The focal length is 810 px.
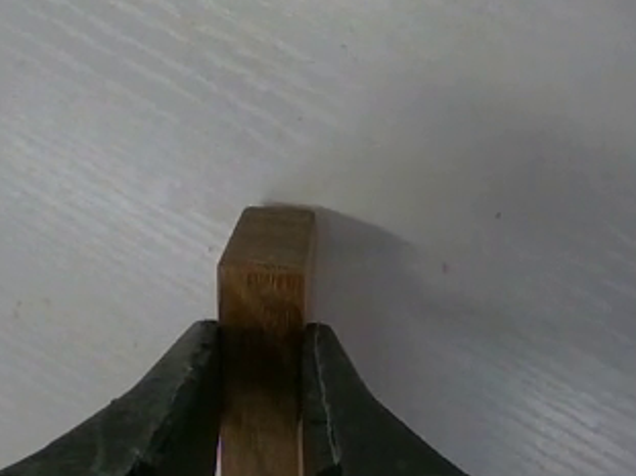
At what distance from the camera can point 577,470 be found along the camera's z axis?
17.0cm

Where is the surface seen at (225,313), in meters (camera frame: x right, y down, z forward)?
(-0.016, 0.013, 0.140)

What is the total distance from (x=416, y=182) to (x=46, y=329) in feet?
0.32

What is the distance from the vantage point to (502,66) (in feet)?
0.48

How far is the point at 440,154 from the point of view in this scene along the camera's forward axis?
0.503ft

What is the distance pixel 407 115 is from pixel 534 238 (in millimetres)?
34

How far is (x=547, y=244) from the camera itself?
15.4 cm

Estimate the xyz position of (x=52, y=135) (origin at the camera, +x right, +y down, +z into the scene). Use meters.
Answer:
(-0.057, -0.022, 0.171)

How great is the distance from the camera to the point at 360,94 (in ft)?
0.50

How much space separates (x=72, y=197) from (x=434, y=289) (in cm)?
8.1

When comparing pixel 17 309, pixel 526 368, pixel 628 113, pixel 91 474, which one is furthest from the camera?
pixel 17 309

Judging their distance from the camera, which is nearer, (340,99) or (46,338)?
(340,99)

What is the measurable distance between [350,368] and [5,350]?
0.371ft

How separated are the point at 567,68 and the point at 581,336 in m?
0.05

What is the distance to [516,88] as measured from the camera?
146 mm

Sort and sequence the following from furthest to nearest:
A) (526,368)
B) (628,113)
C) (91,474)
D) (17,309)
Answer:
(17,309)
(526,368)
(628,113)
(91,474)

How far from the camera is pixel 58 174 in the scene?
0.17m

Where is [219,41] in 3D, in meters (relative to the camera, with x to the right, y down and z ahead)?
(-0.019, -0.038, 0.155)

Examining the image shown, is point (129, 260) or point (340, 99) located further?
point (129, 260)

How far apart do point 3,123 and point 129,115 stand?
0.03 meters

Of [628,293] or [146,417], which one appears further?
[628,293]

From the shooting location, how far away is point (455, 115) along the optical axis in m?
0.15

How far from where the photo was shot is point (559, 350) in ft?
0.53
